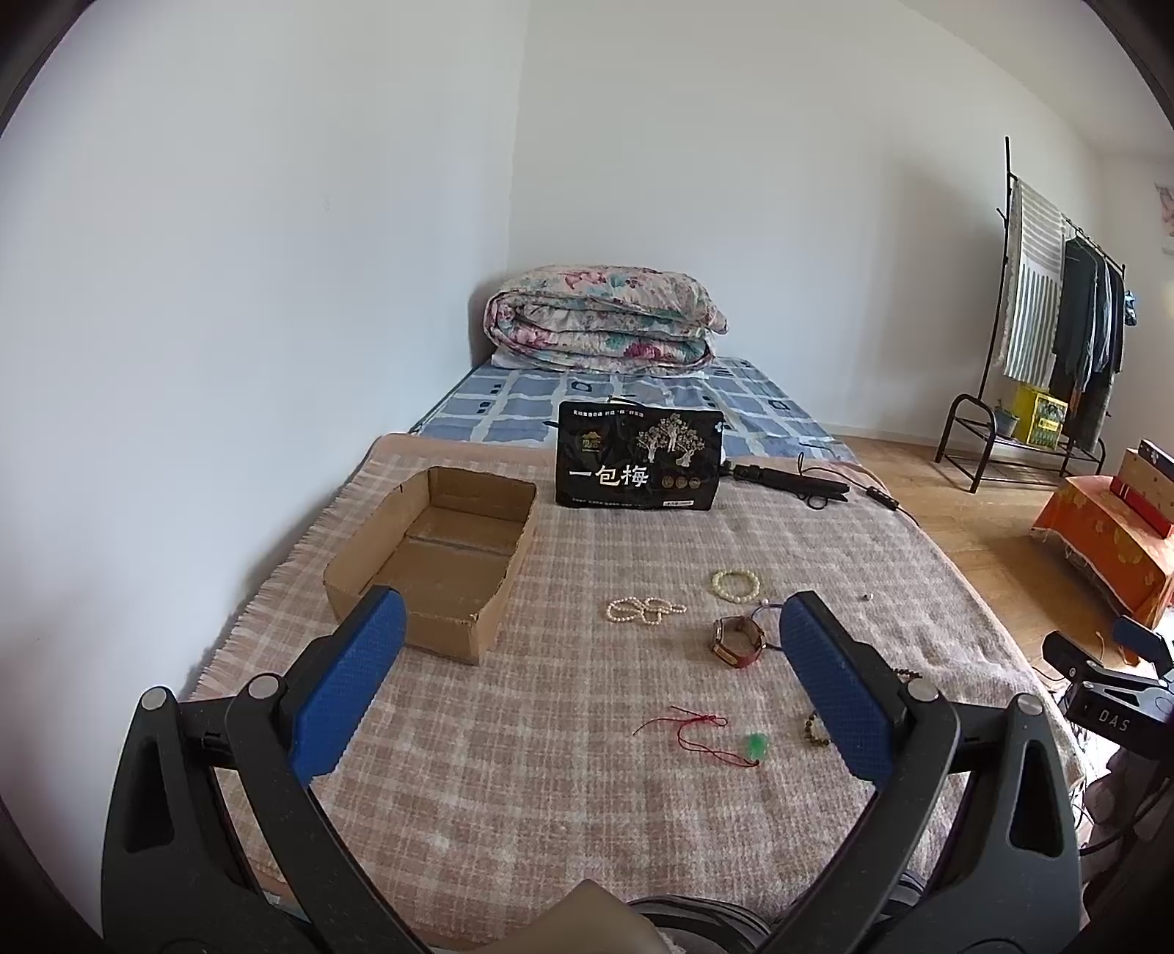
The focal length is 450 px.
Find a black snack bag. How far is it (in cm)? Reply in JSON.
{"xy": [621, 455], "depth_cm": 62.7}
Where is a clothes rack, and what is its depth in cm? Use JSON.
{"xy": [976, 425], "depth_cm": 154.1}
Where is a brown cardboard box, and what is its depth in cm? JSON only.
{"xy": [446, 538], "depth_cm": 54.1}
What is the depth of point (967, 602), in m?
0.441
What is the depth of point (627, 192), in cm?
154.1
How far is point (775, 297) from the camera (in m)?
1.702
